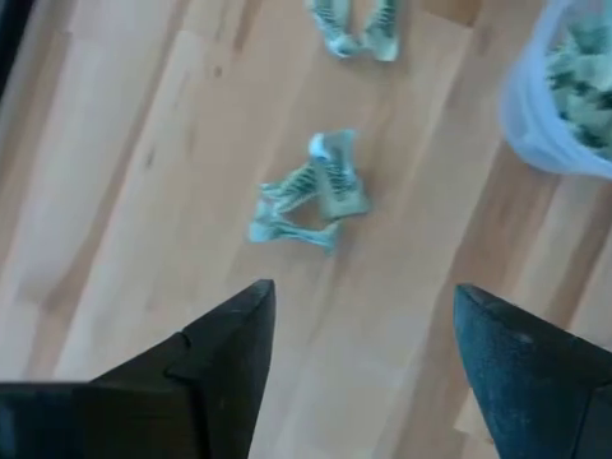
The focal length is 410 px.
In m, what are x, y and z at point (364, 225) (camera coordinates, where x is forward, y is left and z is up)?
(0.270, -0.038, 0.003)

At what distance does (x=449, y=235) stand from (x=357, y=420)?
0.454 feet

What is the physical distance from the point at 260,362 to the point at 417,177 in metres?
0.200

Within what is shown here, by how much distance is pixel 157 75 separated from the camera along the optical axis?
279 millimetres

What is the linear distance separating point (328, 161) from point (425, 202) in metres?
0.070

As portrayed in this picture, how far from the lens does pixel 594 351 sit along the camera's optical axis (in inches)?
2.62

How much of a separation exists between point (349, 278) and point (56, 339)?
205 millimetres

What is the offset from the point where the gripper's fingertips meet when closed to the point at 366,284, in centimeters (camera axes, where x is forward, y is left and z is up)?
(16.2, -2.3, -1.6)

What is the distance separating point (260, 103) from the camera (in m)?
0.273

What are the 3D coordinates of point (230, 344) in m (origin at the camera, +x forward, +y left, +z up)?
(0.076, 0.014, -0.021)

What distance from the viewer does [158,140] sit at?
280mm

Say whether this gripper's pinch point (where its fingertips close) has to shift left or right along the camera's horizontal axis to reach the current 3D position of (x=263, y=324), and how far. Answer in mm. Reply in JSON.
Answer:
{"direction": "left", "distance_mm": 27}

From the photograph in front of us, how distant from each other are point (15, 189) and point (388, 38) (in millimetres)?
266

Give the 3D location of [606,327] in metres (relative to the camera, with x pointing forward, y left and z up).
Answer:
(0.257, -0.198, -0.064)

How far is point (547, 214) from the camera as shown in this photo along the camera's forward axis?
0.258 meters

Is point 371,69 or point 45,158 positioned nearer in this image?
point 371,69

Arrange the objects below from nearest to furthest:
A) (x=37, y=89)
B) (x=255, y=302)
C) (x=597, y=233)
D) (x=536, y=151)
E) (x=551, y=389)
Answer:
(x=551, y=389) → (x=255, y=302) → (x=536, y=151) → (x=597, y=233) → (x=37, y=89)

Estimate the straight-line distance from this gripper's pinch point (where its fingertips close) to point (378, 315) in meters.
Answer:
0.169

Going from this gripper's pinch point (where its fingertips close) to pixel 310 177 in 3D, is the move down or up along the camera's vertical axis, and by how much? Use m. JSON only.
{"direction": "up", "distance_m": 0.052}

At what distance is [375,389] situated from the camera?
0.272 m

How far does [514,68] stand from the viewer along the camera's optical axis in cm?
25.7

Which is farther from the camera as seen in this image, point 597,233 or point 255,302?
point 597,233

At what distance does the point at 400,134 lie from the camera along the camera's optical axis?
0.871ft

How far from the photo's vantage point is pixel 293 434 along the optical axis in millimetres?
279

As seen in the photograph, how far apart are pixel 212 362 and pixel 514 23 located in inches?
11.25

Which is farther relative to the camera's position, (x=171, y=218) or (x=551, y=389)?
(x=171, y=218)

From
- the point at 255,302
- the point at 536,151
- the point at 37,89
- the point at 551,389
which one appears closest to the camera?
the point at 551,389
